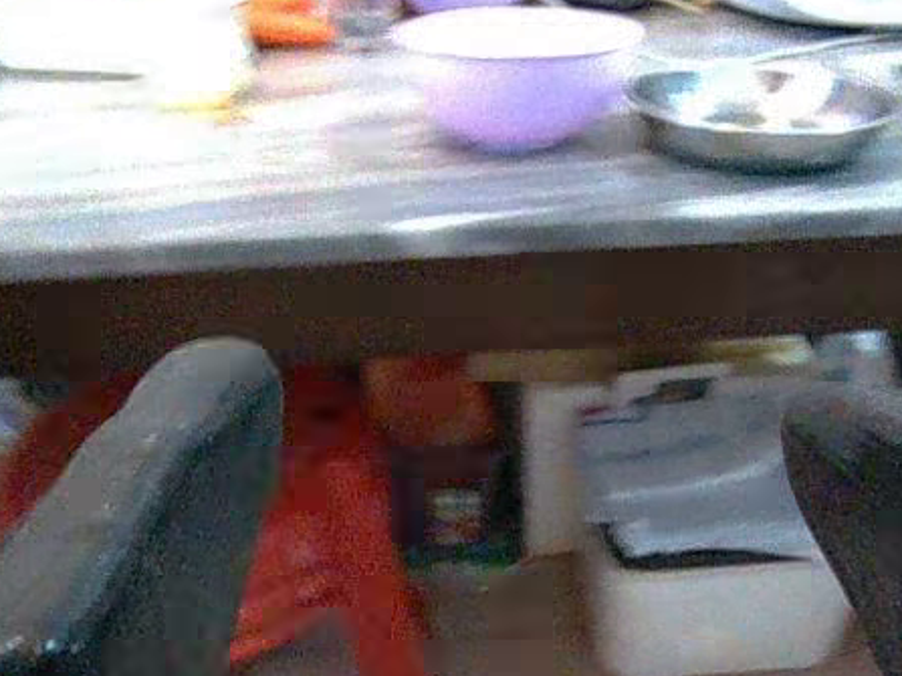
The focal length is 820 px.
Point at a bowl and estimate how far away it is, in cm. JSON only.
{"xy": [515, 71], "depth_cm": 42.9}
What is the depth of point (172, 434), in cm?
7.3
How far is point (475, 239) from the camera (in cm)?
39.9
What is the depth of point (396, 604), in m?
0.70
